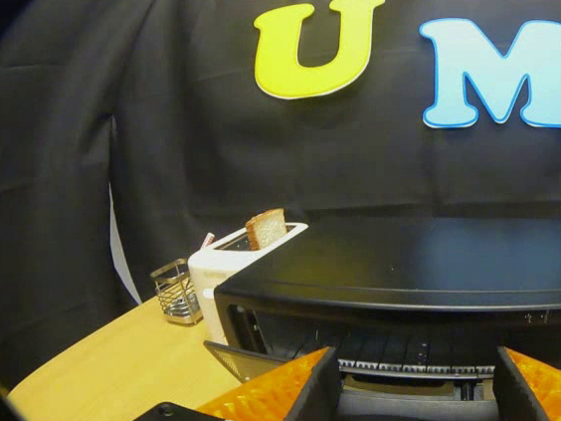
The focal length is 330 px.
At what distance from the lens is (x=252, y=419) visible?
8.7 centimetres

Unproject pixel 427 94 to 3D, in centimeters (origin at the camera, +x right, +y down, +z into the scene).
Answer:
(27.0, -27.6, 57.1)

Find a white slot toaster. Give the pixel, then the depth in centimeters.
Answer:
(227, 263), 37.0 centimeters

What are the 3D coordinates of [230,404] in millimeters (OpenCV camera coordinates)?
(-27, 75, 97)

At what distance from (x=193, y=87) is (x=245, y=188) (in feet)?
1.190

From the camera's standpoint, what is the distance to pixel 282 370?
0.408 ft

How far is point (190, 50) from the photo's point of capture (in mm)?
820

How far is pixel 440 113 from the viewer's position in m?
0.564

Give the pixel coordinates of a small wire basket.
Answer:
(177, 292)

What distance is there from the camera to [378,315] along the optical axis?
0.171 metres

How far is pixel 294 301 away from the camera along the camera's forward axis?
0.199m

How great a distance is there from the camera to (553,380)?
0.071 metres

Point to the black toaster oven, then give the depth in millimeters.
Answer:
[456, 277], 187 millimeters

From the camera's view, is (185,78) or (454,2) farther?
(185,78)

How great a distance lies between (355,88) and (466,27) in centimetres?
29.1

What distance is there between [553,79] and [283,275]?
679 mm

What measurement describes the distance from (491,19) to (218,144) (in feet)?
2.314

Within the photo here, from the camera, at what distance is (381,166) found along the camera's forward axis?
0.625 metres

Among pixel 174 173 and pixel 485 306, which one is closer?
pixel 485 306

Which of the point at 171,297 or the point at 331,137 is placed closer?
the point at 171,297

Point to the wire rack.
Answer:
(416, 366)
